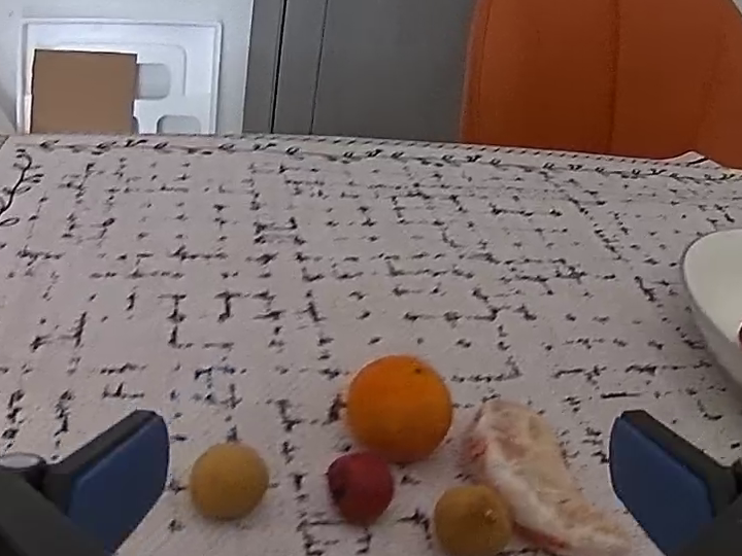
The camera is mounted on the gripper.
1. The small red fruit: how wide?
1.0 inches
2. Let me know the depth of the orange chair.
35.7 inches
